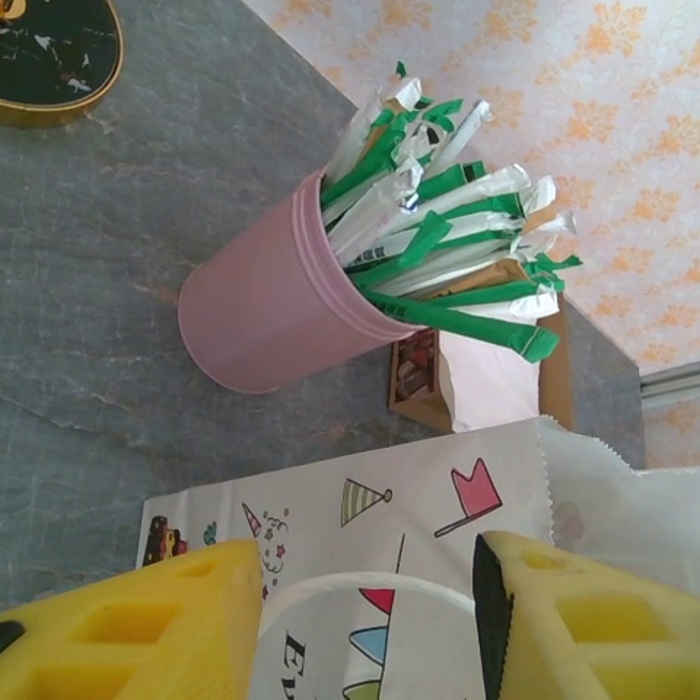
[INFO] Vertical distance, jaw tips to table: 27.5 cm
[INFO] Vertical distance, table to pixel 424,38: 8.8 cm
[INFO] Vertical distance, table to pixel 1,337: 0.0 cm
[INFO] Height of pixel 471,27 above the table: 12.8 cm
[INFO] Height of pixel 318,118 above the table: 0.0 cm
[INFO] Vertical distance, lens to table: 34.9 cm
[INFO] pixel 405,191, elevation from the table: 21.5 cm
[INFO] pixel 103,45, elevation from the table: 2.1 cm
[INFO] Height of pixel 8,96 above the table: 2.0 cm
